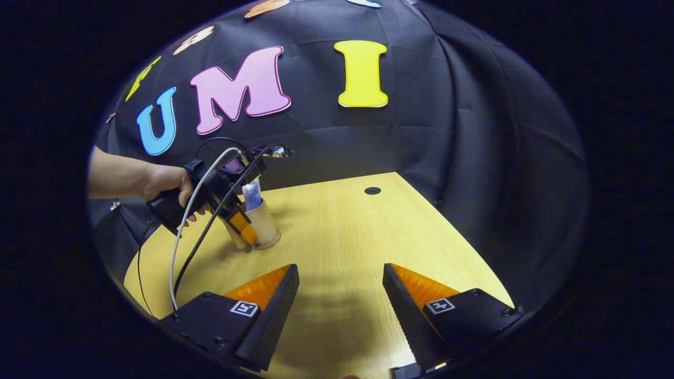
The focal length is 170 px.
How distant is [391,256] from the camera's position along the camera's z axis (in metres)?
0.296

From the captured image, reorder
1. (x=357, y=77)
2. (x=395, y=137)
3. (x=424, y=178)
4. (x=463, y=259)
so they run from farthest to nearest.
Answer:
(x=424, y=178) > (x=395, y=137) > (x=357, y=77) > (x=463, y=259)

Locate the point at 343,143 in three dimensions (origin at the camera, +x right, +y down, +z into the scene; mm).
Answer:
(19, -202, 571)

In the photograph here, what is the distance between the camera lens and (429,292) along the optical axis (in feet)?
0.273

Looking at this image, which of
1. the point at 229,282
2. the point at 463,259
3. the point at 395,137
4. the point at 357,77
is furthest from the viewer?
the point at 395,137

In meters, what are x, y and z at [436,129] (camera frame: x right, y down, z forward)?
(0.382, -0.285, 0.532)

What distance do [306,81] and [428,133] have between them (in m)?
0.489

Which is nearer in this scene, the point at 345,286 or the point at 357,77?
the point at 345,286

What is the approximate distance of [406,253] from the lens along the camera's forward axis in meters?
0.293

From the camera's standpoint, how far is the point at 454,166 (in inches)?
21.10

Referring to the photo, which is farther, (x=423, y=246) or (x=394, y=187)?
(x=394, y=187)

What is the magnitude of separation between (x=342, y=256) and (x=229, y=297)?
0.873 feet

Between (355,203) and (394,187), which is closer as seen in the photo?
(355,203)

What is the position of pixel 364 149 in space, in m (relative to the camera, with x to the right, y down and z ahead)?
(0.097, -0.186, 0.593)

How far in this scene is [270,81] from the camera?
39.1cm

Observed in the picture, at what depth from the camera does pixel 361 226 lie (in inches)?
15.70

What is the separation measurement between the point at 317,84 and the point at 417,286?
0.584 metres

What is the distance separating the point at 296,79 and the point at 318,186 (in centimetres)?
45.2

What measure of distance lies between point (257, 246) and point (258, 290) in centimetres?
31.2

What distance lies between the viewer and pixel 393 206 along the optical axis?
1.484 ft

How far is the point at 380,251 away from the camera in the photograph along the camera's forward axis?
12.28 inches

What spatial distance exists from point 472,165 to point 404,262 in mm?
485

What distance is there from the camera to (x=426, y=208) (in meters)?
0.413
